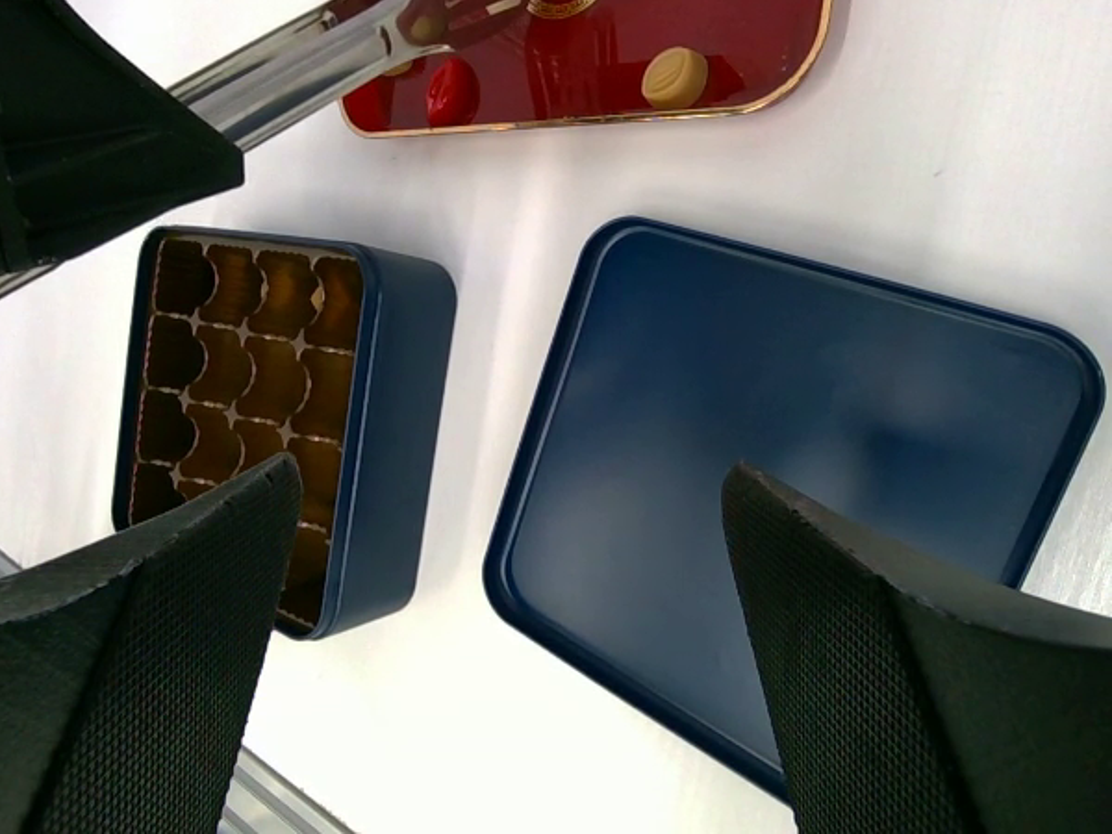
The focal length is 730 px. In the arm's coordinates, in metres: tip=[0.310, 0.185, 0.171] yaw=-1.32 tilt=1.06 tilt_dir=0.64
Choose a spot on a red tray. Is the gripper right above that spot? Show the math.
Red tray: pixel (747, 4)
Spot straight below the gripper: (738, 458)
Error right in the picture ≈ 0.010 m
Error up in the picture ≈ 0.174 m
Picture right, in the arm's axes = (cos(yaw), sin(yaw)) = (cos(-1.32), sin(-1.32)) = (0.248, -0.969)
Picture up, in the arm's axes = (-sin(yaw), cos(yaw)) = (0.969, 0.248)
Move = error right × picture right + error up × picture up = 0.010 × (0.248, -0.969) + 0.174 × (0.969, 0.248) = (0.171, 0.033) m
New position = tip + move = (0.310, 0.185) + (0.171, 0.033) = (0.481, 0.218) m
Distance to move = √(0.171² + 0.033²) = 0.174 m
Lined up (within 0.02 m)? 0.174 ≥ 0.02, so no
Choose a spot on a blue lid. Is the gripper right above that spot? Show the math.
Blue lid: pixel (933, 417)
Spot straight below the gripper: (738, 458)
Error right in the picture ≈ 0.067 m
Error up in the picture ≈ 0.015 m
Picture right, in the arm's axes = (cos(yaw), sin(yaw)) = (cos(-1.32), sin(-1.32)) = (0.248, -0.969)
Picture up, in the arm's axes = (-sin(yaw), cos(yaw)) = (0.969, 0.248)
Move = error right × picture right + error up × picture up = 0.067 × (0.248, -0.969) + 0.015 × (0.969, 0.248) = (0.031, -0.061) m
New position = tip + move = (0.310, 0.185) + (0.031, -0.061) = (0.341, 0.124) m
Distance to move = √(0.031² + (-0.061)²) = 0.068 m
Lined up (within 0.02 m)? 0.068 ≥ 0.02, so no
